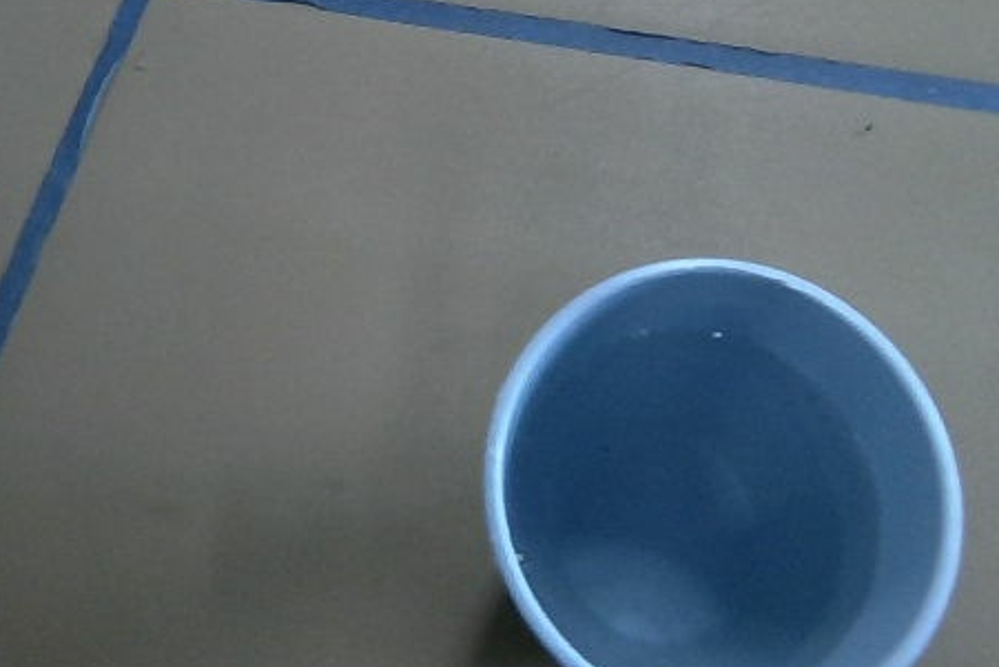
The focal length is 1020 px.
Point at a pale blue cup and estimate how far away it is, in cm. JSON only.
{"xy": [725, 497], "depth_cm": 24.7}
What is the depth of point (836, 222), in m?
0.296
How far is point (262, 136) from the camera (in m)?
0.324
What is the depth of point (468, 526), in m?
0.272
